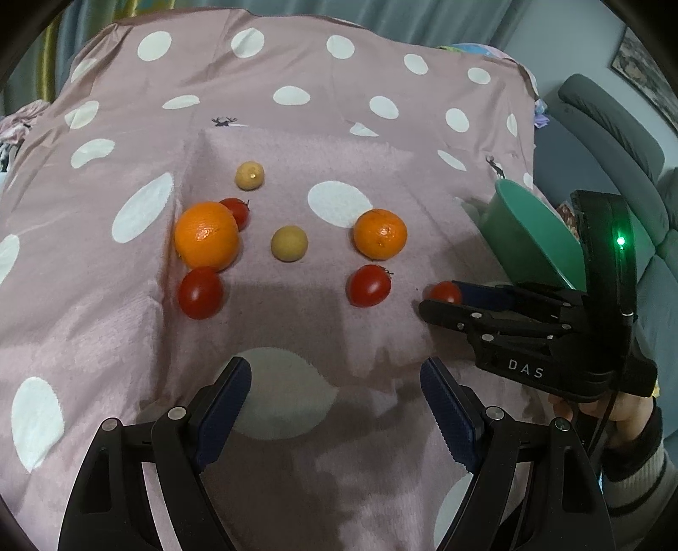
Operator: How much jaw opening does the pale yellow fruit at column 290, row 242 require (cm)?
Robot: Just about 2.6 cm.
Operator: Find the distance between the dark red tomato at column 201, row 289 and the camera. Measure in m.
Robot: The depth is 0.133 m.
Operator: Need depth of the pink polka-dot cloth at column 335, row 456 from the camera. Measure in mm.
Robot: It's 101 mm away.
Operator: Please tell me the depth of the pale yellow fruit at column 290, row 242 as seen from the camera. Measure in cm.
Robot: Roughly 17.8 cm from the viewpoint.
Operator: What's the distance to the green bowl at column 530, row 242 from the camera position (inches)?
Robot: It's roughly 7.1 in from the lens.
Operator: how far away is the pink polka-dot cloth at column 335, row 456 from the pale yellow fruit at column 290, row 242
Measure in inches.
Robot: Around 5.4 in, point to point.
